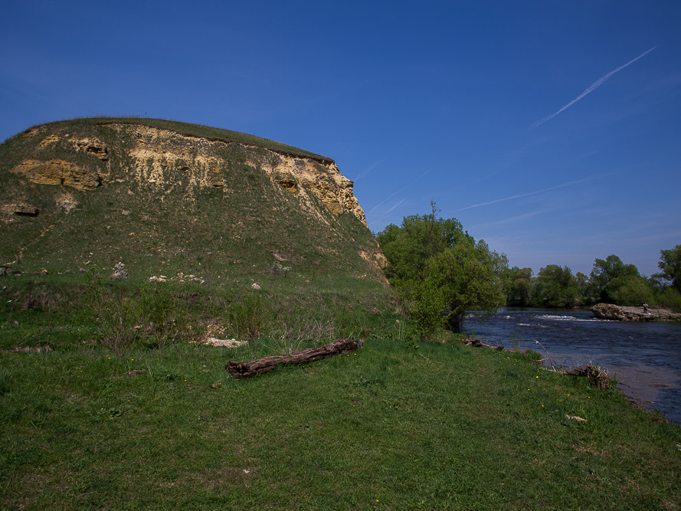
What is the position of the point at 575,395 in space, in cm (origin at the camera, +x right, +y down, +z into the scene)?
(588, 351, 957)

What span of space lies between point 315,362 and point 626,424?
7.17 metres

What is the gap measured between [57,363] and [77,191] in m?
27.8

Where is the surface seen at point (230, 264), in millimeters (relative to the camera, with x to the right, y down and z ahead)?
(-8702, 729, 29599)

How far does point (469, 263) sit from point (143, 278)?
2363 cm

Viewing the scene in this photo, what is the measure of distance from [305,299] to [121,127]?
27547mm

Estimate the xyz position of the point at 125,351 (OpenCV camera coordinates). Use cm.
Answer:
(-586, 261, 1018)

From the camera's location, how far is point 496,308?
103 feet

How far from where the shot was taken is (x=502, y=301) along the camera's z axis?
31005 millimetres

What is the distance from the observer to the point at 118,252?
2709 centimetres

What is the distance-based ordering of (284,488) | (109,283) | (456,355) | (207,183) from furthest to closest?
(207,183)
(109,283)
(456,355)
(284,488)

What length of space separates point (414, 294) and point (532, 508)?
37.6 ft

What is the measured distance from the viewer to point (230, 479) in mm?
4866

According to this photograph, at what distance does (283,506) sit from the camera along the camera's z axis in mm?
4395

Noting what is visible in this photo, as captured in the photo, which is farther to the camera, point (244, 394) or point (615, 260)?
point (615, 260)

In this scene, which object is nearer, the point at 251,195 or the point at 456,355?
the point at 456,355

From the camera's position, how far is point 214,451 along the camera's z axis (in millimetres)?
5522

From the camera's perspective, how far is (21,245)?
25458 mm

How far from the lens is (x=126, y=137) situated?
3577cm

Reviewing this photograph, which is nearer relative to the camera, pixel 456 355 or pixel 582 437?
pixel 582 437

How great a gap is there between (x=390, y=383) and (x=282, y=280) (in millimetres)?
20794

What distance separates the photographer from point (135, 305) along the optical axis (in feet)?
38.5

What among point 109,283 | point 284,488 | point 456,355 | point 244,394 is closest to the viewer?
point 284,488
